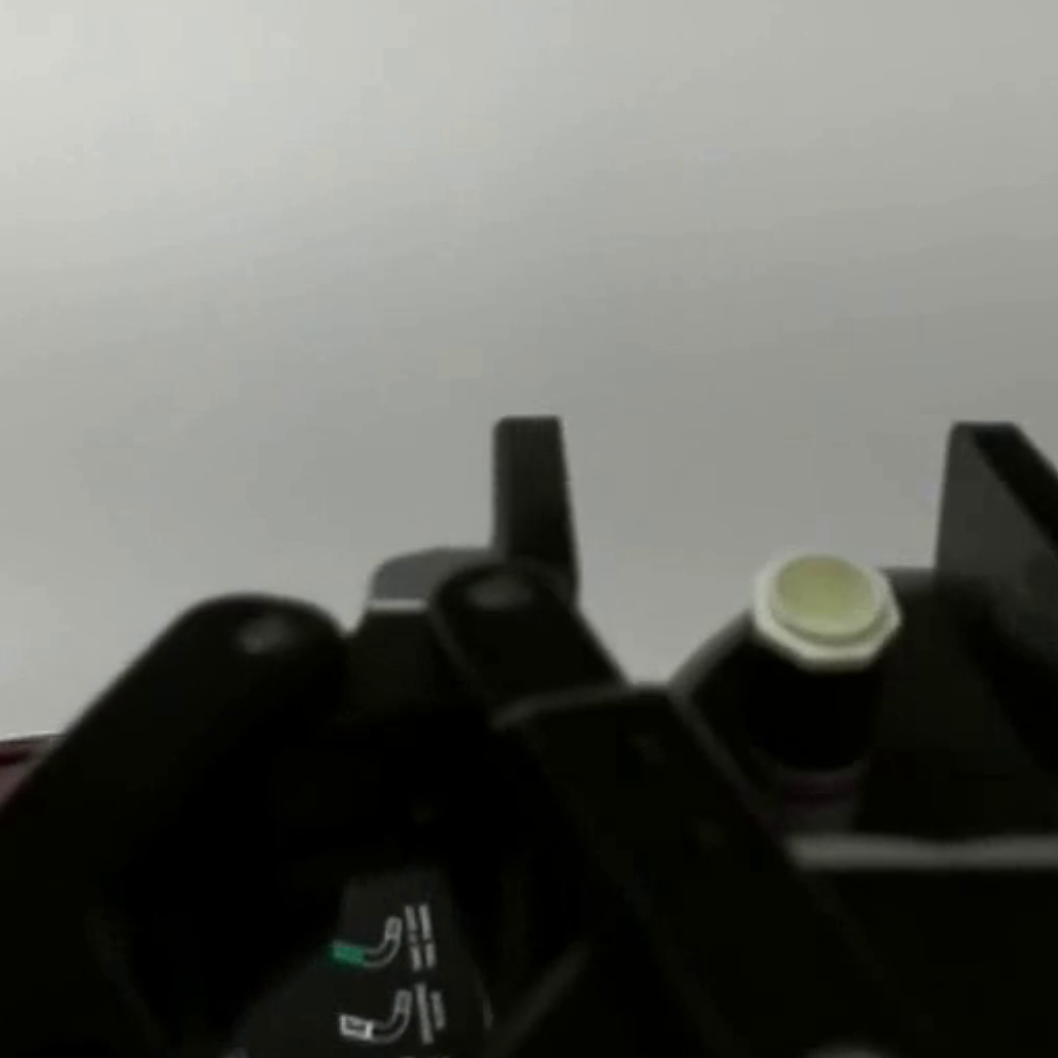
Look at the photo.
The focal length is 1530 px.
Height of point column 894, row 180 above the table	0.0 centimetres
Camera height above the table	29.2 centimetres
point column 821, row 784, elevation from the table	12.3 centimetres
